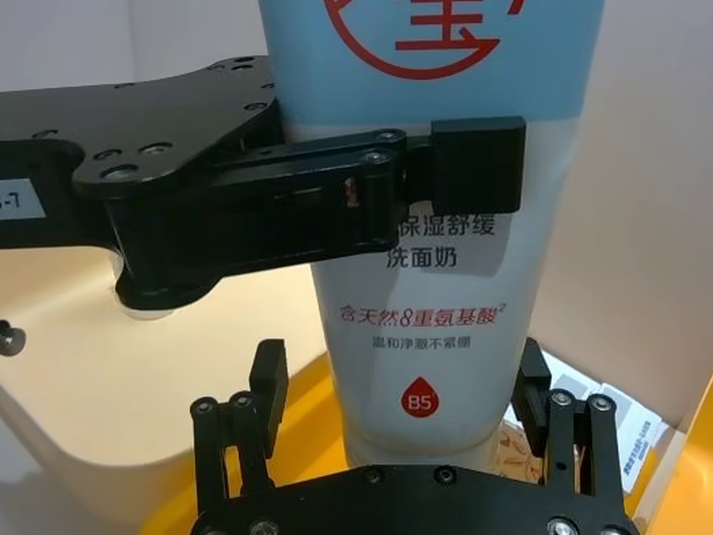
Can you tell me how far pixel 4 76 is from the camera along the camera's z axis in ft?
1.931

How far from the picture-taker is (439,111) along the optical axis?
9.3cm

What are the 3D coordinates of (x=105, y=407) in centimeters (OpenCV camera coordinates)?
(-18.0, 10.0, 38.5)

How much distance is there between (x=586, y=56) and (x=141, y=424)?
37.4 centimetres

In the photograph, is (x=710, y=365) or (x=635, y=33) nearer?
(x=635, y=33)

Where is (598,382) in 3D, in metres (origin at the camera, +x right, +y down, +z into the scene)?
(0.210, 0.100, 0.460)

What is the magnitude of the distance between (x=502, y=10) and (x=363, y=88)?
0.086 ft

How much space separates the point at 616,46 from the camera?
346mm

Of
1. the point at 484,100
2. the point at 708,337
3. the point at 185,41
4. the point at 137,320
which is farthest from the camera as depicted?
the point at 185,41

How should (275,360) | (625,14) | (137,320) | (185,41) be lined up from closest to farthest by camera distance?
1. (275,360)
2. (625,14)
3. (137,320)
4. (185,41)

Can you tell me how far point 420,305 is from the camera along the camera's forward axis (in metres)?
0.116

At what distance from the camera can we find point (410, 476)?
105 mm

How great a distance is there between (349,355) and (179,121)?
0.224 ft

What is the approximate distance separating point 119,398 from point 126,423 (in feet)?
0.075

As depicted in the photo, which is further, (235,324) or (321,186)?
(235,324)

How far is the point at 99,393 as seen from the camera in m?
0.394

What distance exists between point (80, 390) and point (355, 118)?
378 mm

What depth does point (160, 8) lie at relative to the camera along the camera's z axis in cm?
63.4

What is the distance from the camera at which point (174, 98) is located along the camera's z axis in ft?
0.451

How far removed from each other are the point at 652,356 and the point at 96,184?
1.439 feet

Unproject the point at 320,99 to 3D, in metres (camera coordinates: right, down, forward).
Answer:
(-0.007, -0.031, 0.098)

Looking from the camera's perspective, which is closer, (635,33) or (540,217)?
(540,217)

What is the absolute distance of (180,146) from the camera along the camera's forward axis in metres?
0.107
